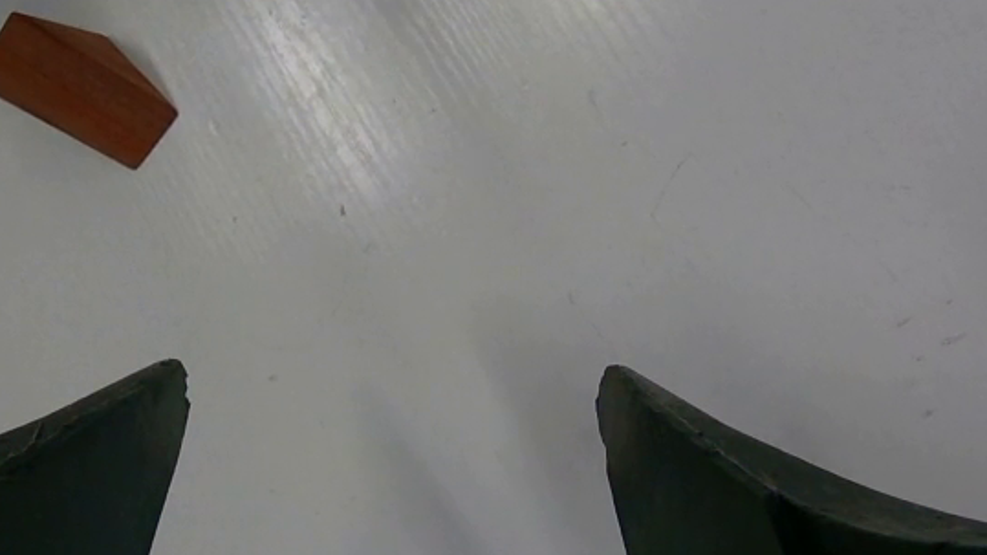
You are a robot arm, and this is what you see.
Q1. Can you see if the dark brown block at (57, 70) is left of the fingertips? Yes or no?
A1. Yes.

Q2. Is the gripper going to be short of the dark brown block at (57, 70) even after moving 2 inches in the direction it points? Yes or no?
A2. Yes.

